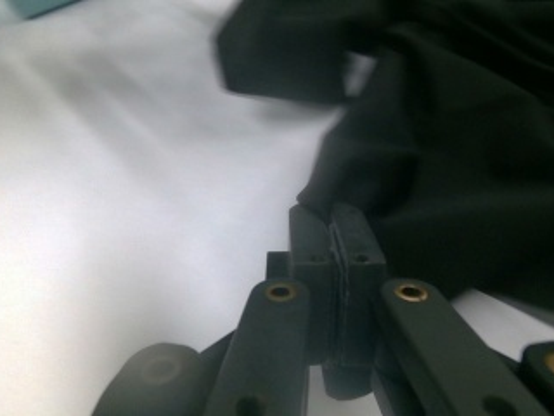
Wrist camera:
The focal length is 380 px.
Question: What depth does the camera see point (277, 203) at, in cm? A rough figure will do.
Answer: Approx. 17 centimetres

Question: Does point (551, 63) or point (21, 368) sit farther from the camera?
Answer: Point (551, 63)

Question: quick check: point (324, 201) or point (438, 141) closer to cam?
Answer: Point (324, 201)

